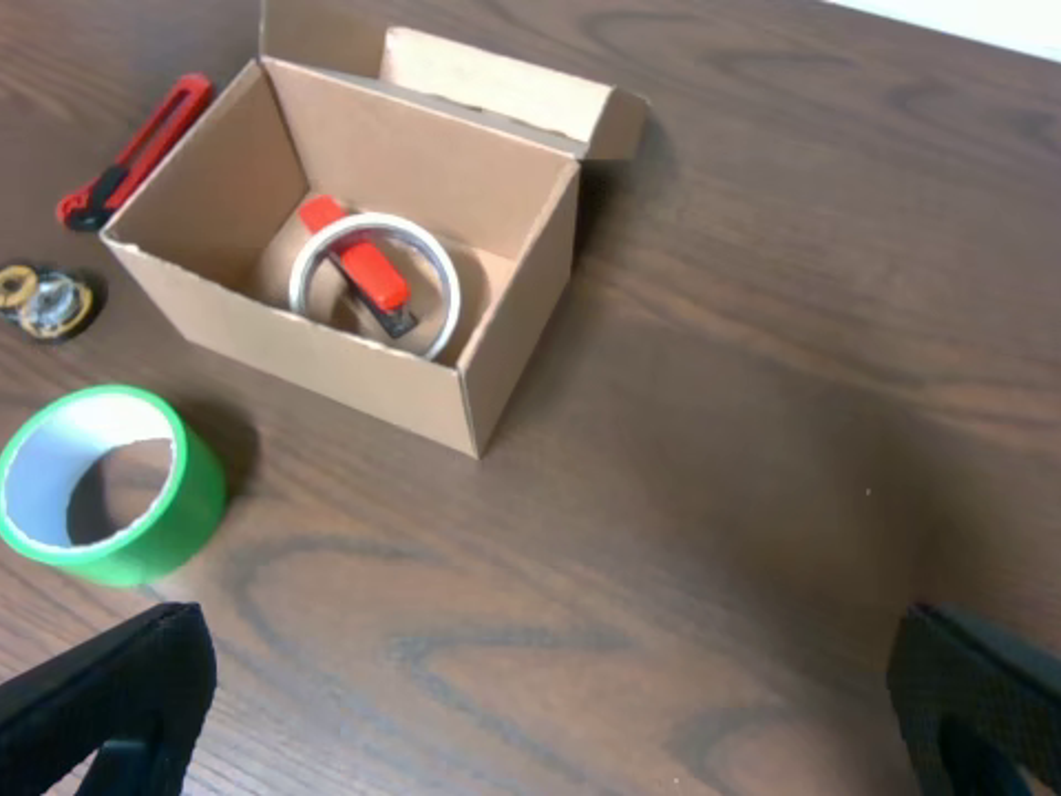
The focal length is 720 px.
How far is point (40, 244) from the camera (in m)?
0.455
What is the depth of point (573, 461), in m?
0.393
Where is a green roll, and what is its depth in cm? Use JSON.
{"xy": [113, 416], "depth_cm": 36.9}
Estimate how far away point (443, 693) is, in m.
0.339
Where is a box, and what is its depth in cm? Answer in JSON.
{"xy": [372, 113], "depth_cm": 39.3}
